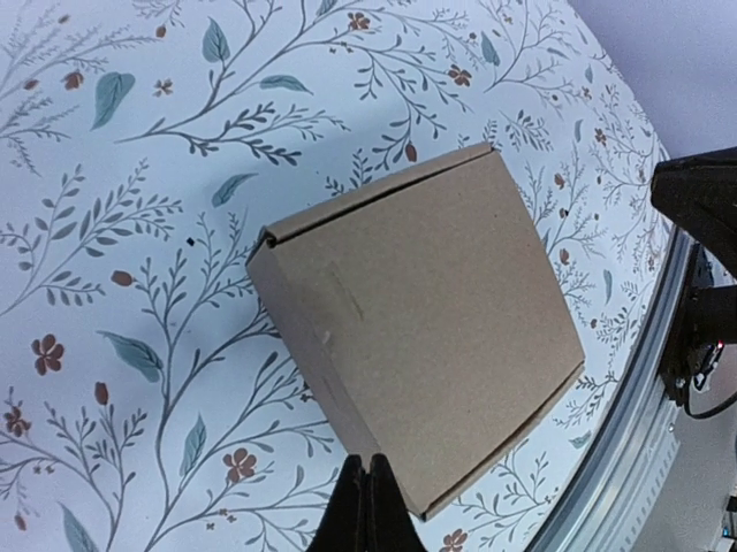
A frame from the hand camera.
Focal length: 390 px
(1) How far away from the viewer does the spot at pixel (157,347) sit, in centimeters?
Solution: 15 centimeters
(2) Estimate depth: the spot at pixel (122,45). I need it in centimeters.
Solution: 15 centimeters
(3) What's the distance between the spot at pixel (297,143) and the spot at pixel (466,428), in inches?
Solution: 6 inches
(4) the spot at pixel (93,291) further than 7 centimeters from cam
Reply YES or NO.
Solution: YES
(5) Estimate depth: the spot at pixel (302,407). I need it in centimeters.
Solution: 17 centimeters
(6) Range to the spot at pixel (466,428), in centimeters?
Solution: 13 centimeters
